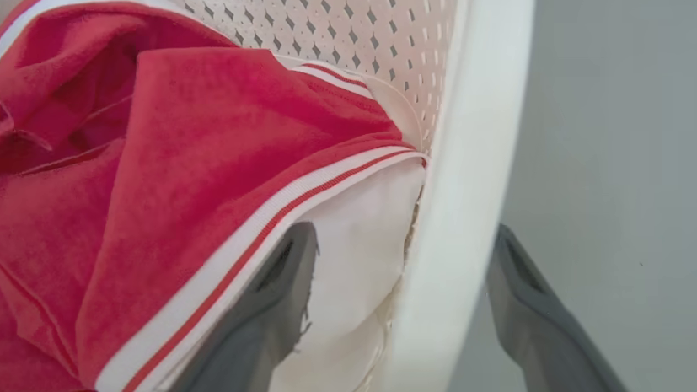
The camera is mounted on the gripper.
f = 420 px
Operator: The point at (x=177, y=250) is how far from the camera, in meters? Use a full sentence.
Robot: The point at (x=177, y=250) lies at roughly 0.140 m from the camera.
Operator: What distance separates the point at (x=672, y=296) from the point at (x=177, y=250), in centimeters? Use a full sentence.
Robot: The distance separating the point at (x=672, y=296) and the point at (x=177, y=250) is roughly 20.6 cm.
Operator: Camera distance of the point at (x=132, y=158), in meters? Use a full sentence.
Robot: The point at (x=132, y=158) appears at a camera distance of 0.141 m.
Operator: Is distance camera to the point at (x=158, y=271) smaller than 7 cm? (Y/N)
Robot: N
